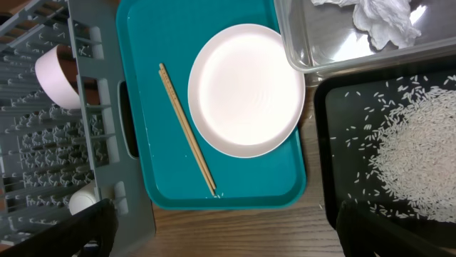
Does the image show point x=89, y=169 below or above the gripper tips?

above

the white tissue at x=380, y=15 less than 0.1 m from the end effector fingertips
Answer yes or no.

no

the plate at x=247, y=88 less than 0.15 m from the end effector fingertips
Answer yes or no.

no

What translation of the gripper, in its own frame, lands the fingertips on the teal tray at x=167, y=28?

0.108 m to the left, 0.062 m up and 0.373 m forward

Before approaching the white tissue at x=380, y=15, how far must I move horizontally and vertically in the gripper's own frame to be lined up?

0.152 m to the right and 0.078 m up

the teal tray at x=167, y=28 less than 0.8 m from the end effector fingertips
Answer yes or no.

yes

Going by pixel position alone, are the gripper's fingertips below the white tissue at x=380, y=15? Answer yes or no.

yes

